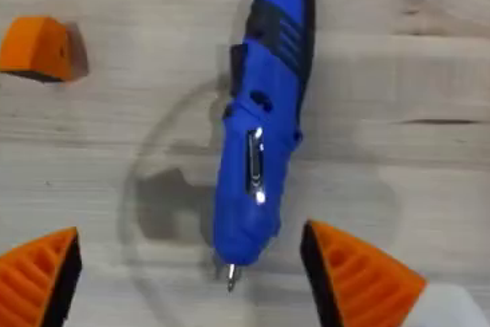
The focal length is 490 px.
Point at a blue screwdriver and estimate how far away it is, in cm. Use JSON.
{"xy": [272, 58], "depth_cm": 31.6}
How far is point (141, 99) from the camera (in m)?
0.36
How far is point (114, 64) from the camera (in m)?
0.36
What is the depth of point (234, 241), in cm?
33.4
